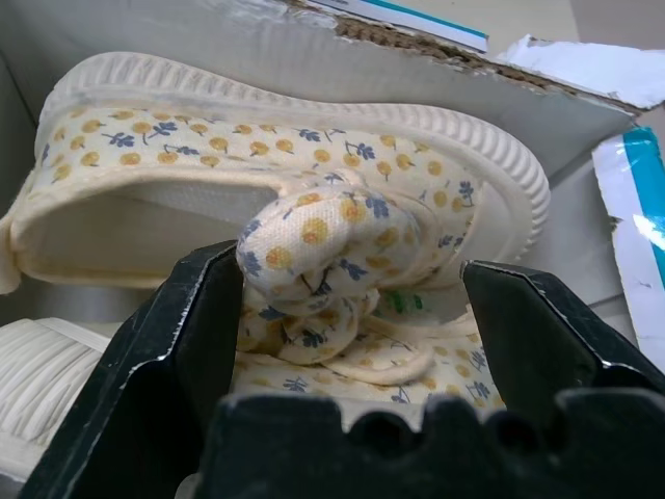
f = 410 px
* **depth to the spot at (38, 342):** 8.0 cm.
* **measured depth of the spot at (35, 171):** 10.4 cm.
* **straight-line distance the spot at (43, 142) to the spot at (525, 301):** 12.5 cm.
